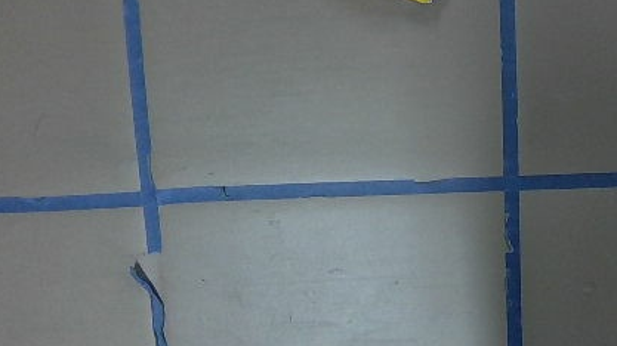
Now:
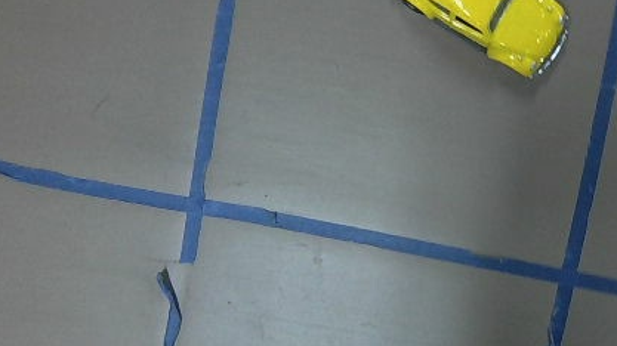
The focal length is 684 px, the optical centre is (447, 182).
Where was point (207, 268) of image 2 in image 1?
[175, 253]
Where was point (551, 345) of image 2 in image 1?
[510, 249]
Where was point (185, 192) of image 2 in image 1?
[136, 188]
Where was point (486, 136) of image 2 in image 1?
[402, 68]
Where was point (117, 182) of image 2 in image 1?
[73, 193]
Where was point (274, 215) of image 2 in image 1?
[224, 189]
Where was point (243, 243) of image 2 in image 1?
[202, 222]
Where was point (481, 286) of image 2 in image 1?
[432, 210]
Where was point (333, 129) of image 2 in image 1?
[258, 96]
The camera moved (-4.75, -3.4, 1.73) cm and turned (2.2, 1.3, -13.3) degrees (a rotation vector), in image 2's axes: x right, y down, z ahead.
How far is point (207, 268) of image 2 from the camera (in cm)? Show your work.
In image 1: (175, 253)
Lens distortion: small
Corrected for the turn = (175, 253) rotated by (-2.2, -1.3, 13.3) degrees = (144, 213)
Parallax in x = 144 - 207 = -63 px
Pixels from centre = 144 - 447 = -303 px
Depth = (focal length * move right - pixels from centre * move ahead) / parallax = (684 * (-4.75) - (-303) * 1.73) / (-63) = (-3249 - (-524.19)) / (-63) = -2724.81 / (-63) = 43.3 cm
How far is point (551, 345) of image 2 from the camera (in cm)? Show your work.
In image 1: (510, 249)
Lens distortion: small
Corrected for the turn = (510, 249) rotated by (-2.2, -1.3, 13.3) degrees = (475, 286)
Parallax in x = 475 - 551 = -76 px
Pixels from centre = 475 - 447 = 28 px
Depth = (focal length * move right - pixels from centre * move ahead) / parallax = (684 * (-4.75) - 28 * 1.73) / (-76) = (-3249 - 48.44) / (-76) = -3297.44 / (-76) = 43.4 cm
